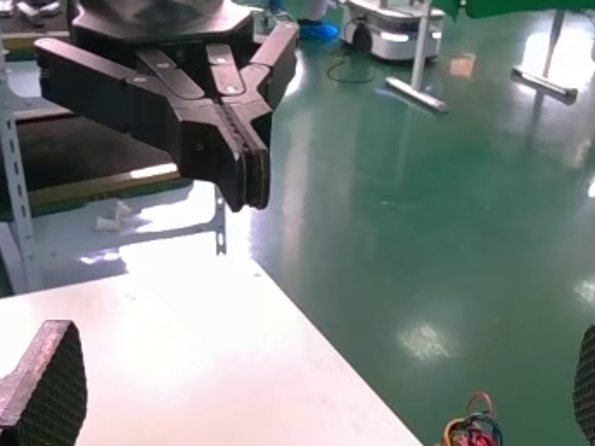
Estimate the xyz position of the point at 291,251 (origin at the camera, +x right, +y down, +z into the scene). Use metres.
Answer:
(-0.020, 0.099, 2.516)

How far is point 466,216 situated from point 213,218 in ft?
4.027

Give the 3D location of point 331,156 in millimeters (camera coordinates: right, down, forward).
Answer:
(141, -272, 3215)

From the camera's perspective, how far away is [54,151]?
78.75 inches

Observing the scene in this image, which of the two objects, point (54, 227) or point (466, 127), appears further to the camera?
point (466, 127)

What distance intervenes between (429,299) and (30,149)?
4.001ft

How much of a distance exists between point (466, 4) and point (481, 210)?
1135 mm

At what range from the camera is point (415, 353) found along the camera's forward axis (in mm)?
2047

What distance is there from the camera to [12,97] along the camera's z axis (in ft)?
4.851

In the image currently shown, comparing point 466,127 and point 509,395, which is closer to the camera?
point 509,395

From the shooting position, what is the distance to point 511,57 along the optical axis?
14.663 ft

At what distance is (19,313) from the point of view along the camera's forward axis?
3.313 feet

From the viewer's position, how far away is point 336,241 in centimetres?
258.7

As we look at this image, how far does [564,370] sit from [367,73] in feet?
8.243

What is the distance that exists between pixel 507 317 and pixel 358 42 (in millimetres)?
2719

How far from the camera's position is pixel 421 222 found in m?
2.719

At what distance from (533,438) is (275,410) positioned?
113.8 centimetres

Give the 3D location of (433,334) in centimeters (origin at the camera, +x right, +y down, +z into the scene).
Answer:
(38.6, 32.0, 213.5)

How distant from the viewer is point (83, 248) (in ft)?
5.592

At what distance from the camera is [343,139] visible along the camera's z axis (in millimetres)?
3368
